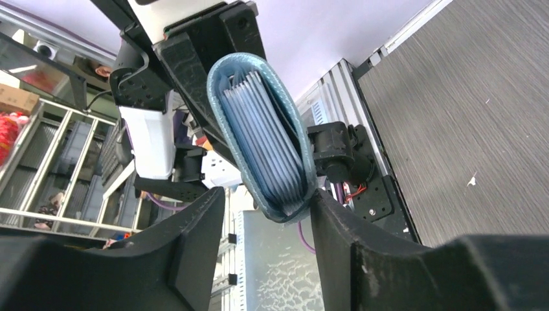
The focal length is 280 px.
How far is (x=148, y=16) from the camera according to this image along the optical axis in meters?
0.18

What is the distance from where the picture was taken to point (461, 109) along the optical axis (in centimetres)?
42.9

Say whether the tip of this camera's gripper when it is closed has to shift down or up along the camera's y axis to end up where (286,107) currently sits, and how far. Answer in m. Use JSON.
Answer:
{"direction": "up", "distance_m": 0.041}

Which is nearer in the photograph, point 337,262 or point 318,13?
point 337,262

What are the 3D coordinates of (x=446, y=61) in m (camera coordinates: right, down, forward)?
(0.300, -0.166, 0.474)

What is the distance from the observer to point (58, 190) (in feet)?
10.73

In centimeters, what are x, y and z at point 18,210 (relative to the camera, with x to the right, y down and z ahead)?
(-272.3, 55.2, 298.7)

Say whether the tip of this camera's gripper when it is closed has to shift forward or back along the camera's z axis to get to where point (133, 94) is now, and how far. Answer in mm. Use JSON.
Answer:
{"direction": "forward", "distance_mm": 153}

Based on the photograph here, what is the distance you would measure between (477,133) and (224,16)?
399mm

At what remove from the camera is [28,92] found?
3348mm

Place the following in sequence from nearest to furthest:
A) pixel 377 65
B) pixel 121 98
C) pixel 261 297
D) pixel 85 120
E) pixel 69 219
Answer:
1. pixel 121 98
2. pixel 377 65
3. pixel 261 297
4. pixel 69 219
5. pixel 85 120

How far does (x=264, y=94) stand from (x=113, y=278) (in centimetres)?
9.3

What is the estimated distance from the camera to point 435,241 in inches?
15.88

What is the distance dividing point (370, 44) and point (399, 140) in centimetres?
29.7

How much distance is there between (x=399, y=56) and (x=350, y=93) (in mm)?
125

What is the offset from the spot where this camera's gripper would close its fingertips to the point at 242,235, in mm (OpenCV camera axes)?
(-80, 205, 666)

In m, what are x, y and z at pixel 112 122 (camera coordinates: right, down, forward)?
(-2.266, -0.517, 3.973)

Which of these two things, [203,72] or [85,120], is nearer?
[203,72]

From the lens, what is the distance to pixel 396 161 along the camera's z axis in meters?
0.49

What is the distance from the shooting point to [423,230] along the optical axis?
42.0 cm

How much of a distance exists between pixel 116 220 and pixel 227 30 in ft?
12.36

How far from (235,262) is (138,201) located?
321.6 cm

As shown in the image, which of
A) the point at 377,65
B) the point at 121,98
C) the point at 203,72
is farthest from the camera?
the point at 377,65

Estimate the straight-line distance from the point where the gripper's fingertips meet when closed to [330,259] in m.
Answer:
0.06

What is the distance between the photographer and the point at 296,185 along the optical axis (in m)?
0.13

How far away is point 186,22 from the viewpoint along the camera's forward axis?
0.612ft
